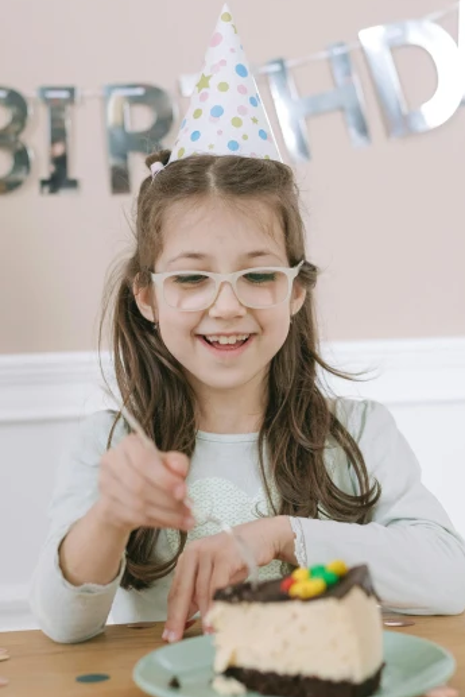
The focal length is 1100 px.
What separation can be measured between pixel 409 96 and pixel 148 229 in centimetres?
92

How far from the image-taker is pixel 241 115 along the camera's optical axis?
1.45 meters

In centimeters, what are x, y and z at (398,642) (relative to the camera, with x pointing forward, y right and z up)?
(90, 14, -24)

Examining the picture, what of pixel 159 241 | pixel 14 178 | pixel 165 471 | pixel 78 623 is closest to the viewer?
pixel 165 471

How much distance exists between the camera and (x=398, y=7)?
2.17 meters

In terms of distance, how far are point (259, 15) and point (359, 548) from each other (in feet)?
4.26

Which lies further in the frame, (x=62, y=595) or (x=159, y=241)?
(x=159, y=241)

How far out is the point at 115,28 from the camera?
2130mm

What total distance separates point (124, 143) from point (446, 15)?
69cm

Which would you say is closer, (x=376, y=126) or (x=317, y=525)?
(x=317, y=525)

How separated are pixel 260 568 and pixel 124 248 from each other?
39.6 inches

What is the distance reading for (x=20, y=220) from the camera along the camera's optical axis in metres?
2.11

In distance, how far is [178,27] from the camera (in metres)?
2.14

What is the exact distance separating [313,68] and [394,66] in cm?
16

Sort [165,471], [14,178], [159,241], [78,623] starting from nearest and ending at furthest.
[165,471], [78,623], [159,241], [14,178]

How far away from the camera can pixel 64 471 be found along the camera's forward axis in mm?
1375

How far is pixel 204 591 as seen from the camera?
1062 mm

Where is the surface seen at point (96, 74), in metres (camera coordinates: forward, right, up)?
(2.12, -0.26, 0.52)

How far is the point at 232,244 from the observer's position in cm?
134

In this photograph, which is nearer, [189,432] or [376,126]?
[189,432]

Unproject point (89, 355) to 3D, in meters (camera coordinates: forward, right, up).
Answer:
(2.12, -0.27, -0.01)

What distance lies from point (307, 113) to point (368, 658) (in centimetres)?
155

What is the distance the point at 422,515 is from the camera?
52.2 inches
